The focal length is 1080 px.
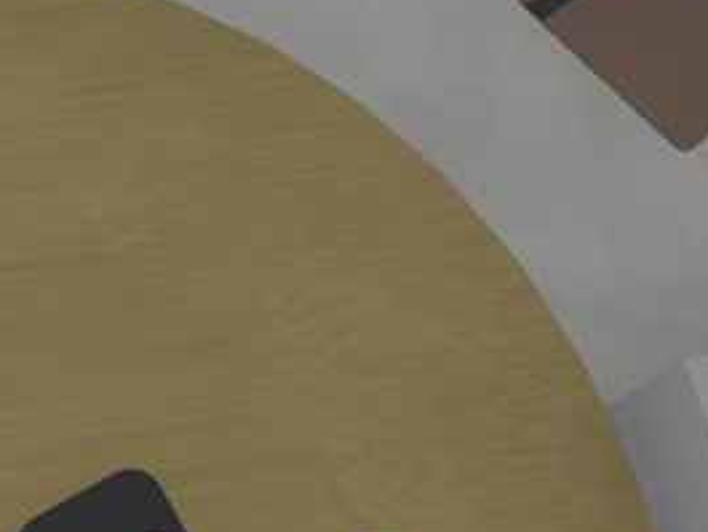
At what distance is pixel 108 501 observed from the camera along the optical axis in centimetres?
18.5

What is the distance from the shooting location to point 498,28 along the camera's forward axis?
0.860 feet

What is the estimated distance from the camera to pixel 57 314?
199 millimetres

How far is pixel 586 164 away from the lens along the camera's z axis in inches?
9.90

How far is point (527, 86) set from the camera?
10.11 inches

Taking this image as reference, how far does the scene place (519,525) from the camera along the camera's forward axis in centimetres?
19.9

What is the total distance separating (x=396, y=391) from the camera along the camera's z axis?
205mm

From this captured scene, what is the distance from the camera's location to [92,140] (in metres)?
0.21

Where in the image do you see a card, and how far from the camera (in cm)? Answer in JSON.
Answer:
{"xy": [698, 1], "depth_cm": 28.1}
